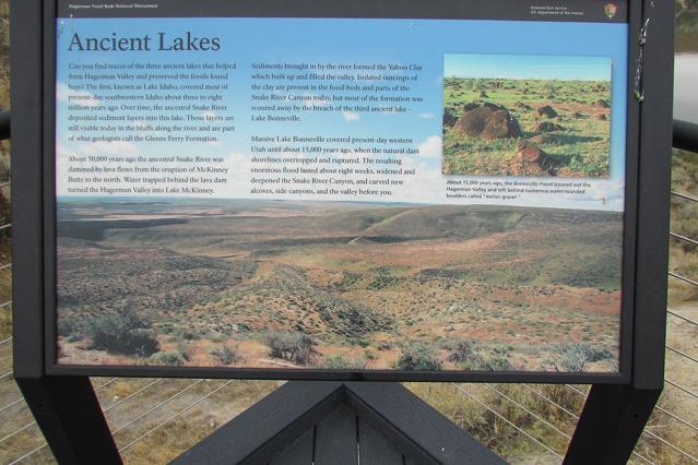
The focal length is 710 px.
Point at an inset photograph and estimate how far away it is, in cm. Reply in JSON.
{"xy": [525, 115], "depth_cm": 112.1}
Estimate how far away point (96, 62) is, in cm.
112.0
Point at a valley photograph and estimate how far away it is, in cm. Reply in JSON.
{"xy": [336, 285], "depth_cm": 113.4}
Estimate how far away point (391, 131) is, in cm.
110.7
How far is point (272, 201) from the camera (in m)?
1.117
